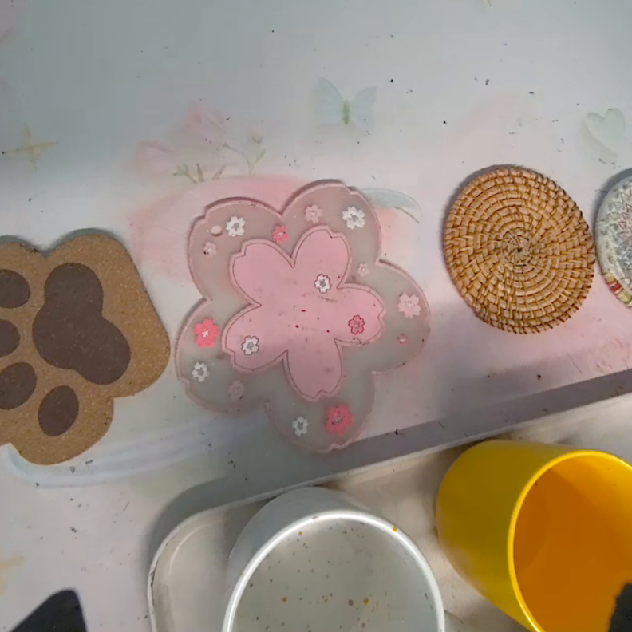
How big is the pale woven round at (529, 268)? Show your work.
Physical span ~ 10.6 cm
Edge pixels: (476, 177), (561, 322)
Span in pixels = sqrt((561 - 476)**2 + (322 - 177)**2) = 168 px
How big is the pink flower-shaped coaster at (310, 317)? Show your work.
Physical span ~ 14.7 cm
Edge pixels: (188, 257), (412, 355)
Span in pixels = sqrt((412 - 188)**2 + (355 - 257)**2) = 244 px
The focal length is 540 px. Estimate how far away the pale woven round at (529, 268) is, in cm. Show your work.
Distance = focal length * physical span / span in pixels = 540 * 10.6 / 168 = 34.1 cm
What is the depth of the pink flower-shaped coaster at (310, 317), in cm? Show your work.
Distance = focal length * physical span / span in pixels = 540 * 14.7 / 244 = 32.5 cm
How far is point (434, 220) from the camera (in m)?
0.355
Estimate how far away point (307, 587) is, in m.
0.296
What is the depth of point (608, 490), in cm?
26.2
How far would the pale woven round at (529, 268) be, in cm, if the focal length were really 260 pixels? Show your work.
Distance = focal length * physical span / span in pixels = 260 * 10.6 / 168 = 16.4 cm
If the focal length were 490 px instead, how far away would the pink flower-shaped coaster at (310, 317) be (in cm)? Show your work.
Distance = focal length * physical span / span in pixels = 490 * 14.7 / 244 = 29.5 cm
